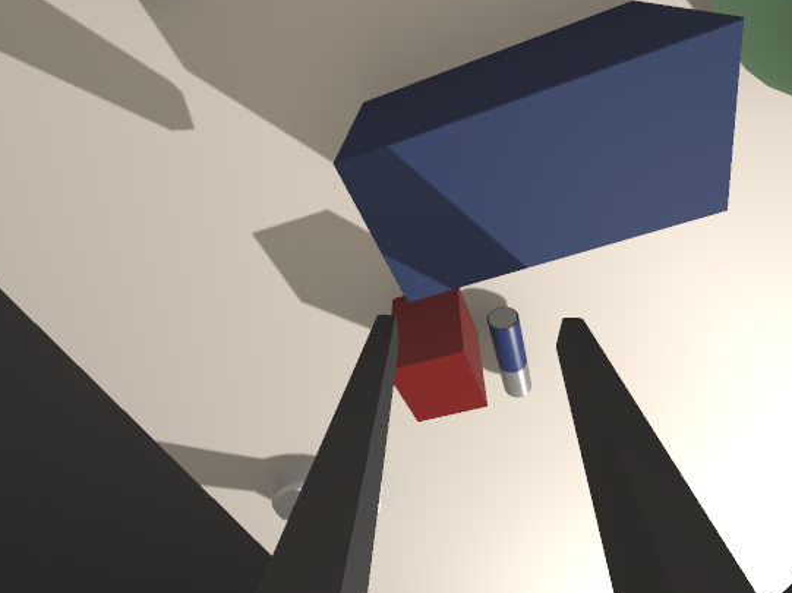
does the gripper's pointing line pass within 4 centimeters of the battery at x=510, y=350
Yes or no? Answer: No
If the hand keeps moving straight where it points, how far until the fingertips are level with the battery at x=510, y=350? Answer in a sentence. Answer: The approach-axis offset between the TCP and the battery at x=510, y=350 is 5.0 centimeters.
Relative to my gripper, is the block at x=549, y=147 on the left or the right? Answer in a sentence. Answer: Relative to the end effector, the block at x=549, y=147 falls on the right.
The block at x=438, y=356, left or right of the fingertips, and how much? Answer in a sentence. Answer: The side offset from the fingertips to the block at x=438, y=356 works out to 1.6 centimeters to the left.
Along the line the hand is pointing, how far ahead of the fingertips does the block at x=438, y=356 lie? Answer in a sentence. Answer: Projected onto the approach axis, the distance from the fingertips to the block at x=438, y=356 comes to 1.6 centimeters.
Is the target, pixel x=183, y=224, left or right of where the fingers are? Answer in a sentence. Answer: To grasp pixel x=183, y=224, the jaws have to slide left.
Moving forward 10 centimeters along where it's aimed, does the hand stay short of pixel x=458, y=28? Yes or no? Answer: No
